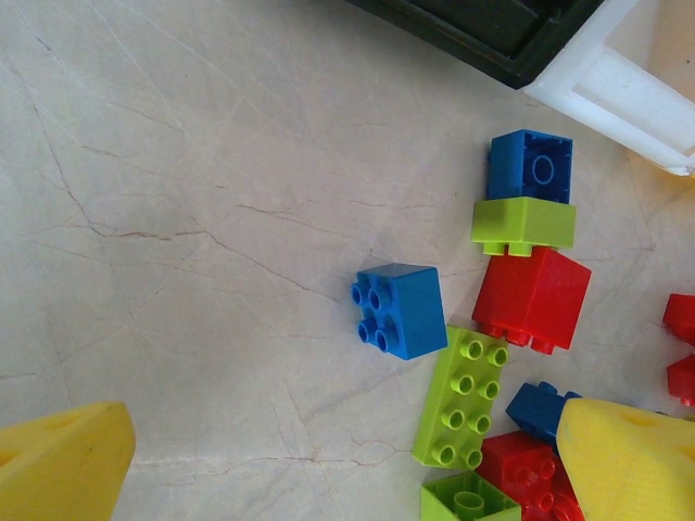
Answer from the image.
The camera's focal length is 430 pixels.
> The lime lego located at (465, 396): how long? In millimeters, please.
61 mm
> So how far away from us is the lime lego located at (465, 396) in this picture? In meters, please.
0.19 m
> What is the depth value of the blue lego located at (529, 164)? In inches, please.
7 in
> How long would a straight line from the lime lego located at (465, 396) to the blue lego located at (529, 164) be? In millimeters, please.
109 mm
